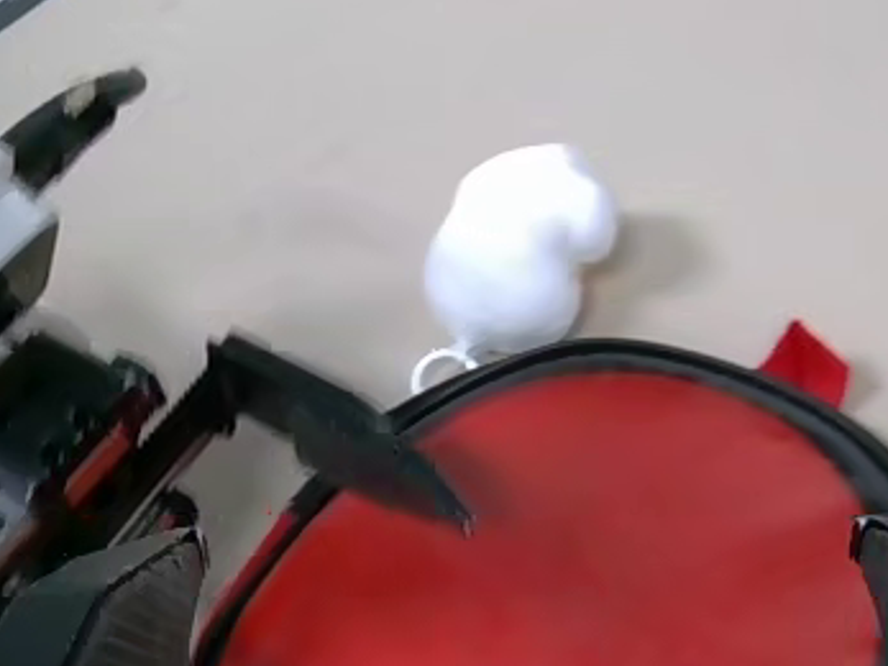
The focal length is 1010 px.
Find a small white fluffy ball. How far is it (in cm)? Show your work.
Position in the image: (518, 244)
Endpoints: (432, 239), (578, 312)
Size in pixels = √((578 - 432)² + (312 - 239)²) = 163 px
Actual size ≈ 5.0 cm
Distance = focal length · actual size / size in pixels = 1010 · 5.0 / 163 = 31.0 cm
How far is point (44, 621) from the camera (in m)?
0.07
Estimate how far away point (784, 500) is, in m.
0.24
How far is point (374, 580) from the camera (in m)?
0.26
